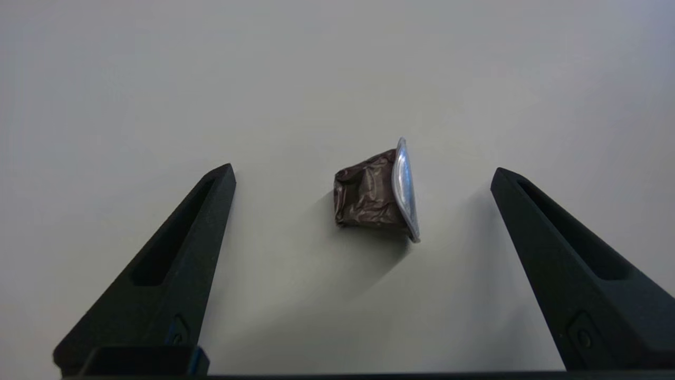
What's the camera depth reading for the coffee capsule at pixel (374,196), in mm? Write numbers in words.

one hundred twelve millimetres

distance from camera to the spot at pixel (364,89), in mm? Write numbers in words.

one hundred forty-five millimetres

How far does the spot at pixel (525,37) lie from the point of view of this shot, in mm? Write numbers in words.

one hundred sixty-three millimetres

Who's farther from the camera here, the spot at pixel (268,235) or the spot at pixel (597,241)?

the spot at pixel (268,235)

